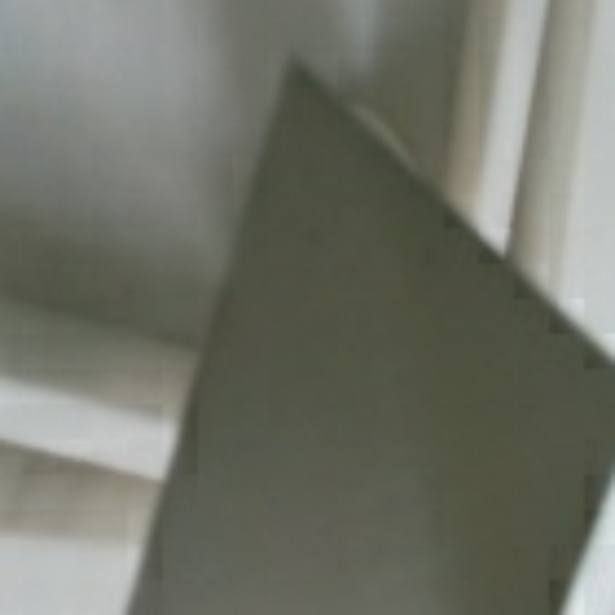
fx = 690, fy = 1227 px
Prompt: camera to the spot at (98,450) distance pls
Response: 12cm

Prompt: Of the two, the spot at (555,138) and the spot at (151,151), which one is farther back?
Response: the spot at (151,151)

Prompt: Tell me how far into the scene the spot at (270,50) sits, measured from the camera.
Response: 14cm

Prompt: At what distance from the camera does the spot at (125,406) appear?
Response: 12cm

Prompt: What distance separates the spot at (546,186) from the camera?
Response: 12cm

Prompt: How distant is the spot at (555,138) from the spot at (454,160)?
Response: 2cm

Prompt: How far does the spot at (98,450) sit from the spot at (270,50)?
Response: 5cm

